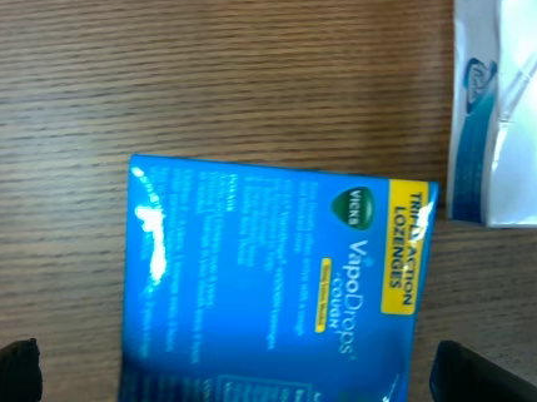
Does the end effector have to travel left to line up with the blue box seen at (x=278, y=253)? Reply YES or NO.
NO
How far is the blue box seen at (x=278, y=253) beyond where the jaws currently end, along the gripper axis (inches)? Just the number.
0.7
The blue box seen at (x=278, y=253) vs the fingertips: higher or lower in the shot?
higher
